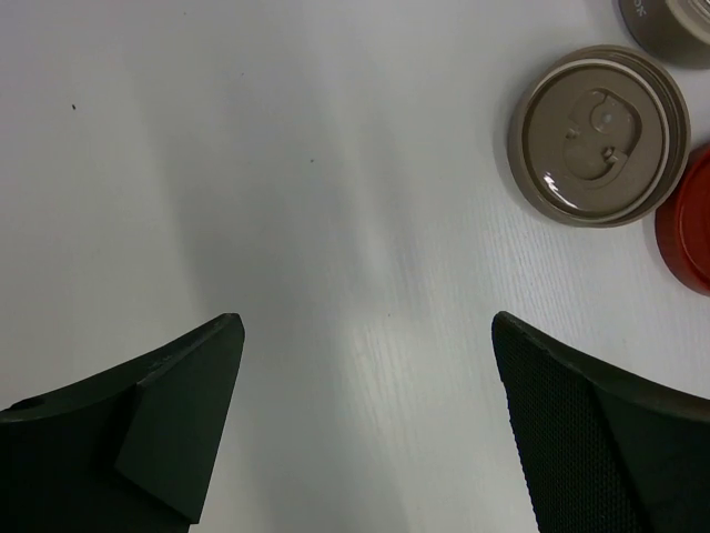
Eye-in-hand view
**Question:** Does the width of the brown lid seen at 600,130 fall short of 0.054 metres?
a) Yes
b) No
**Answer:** b

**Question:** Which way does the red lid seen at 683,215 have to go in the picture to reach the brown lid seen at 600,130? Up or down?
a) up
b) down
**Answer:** a

